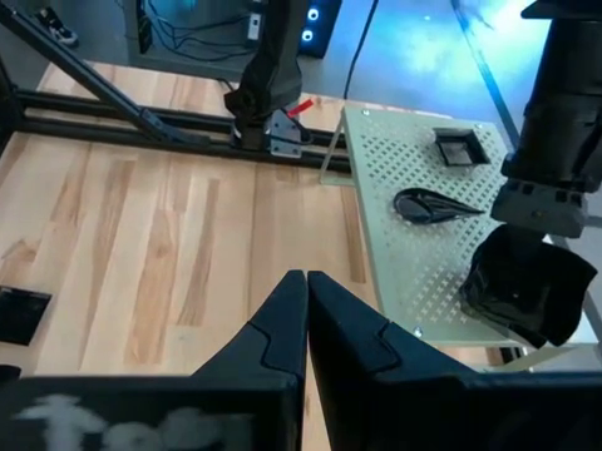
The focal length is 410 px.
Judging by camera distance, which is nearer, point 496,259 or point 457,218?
point 496,259

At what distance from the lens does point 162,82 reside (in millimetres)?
707

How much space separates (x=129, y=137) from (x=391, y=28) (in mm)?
2541

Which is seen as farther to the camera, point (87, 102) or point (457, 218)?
point (87, 102)

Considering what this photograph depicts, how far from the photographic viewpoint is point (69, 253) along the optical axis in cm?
50.5

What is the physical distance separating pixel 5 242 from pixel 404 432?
0.588 m

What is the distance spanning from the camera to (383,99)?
223.7 centimetres

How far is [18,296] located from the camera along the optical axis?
455 mm

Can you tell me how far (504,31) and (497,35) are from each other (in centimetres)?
11.3

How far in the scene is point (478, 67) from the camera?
266.9 centimetres

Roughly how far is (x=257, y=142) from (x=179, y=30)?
63.55 inches

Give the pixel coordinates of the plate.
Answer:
(523, 288)

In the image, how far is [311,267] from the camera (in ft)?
1.894

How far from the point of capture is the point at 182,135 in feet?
2.038

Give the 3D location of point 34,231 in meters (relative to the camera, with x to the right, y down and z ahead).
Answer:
(-0.348, 0.007, 0.509)

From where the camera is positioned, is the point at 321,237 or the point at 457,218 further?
the point at 321,237

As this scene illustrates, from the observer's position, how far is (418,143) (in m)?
0.541

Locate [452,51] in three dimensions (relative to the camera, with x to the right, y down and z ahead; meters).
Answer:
(0.985, -1.136, 2.709)
